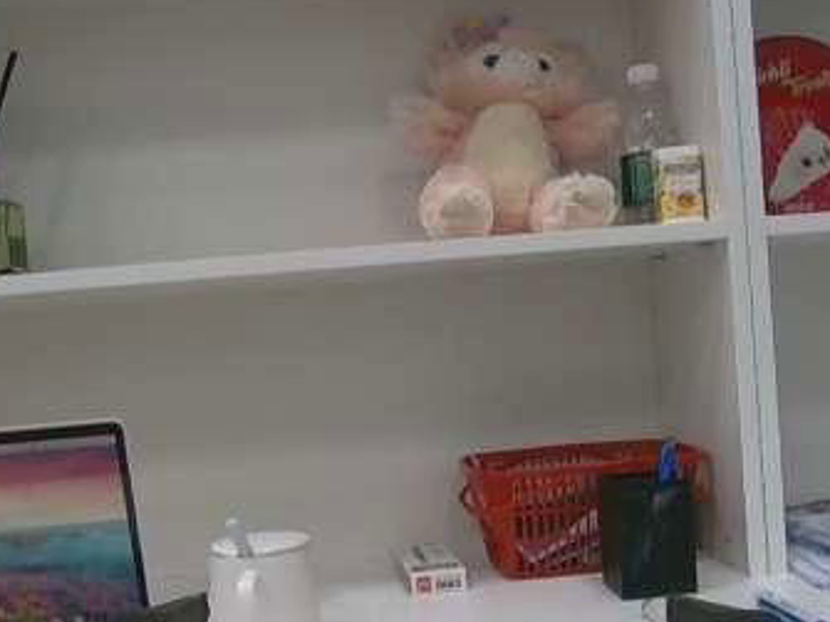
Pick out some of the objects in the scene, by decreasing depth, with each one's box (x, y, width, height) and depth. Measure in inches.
- pink plush toy: [394, 22, 225, 216], 40.7 in
- plastic bottle: [619, 62, 55, 161], 40.4 in
- small white box: [399, 543, 69, 52], 39.4 in
- red plastic basket: [461, 439, 250, 138], 39.1 in
- black pen holder: [600, 473, 96, 127], 35.3 in

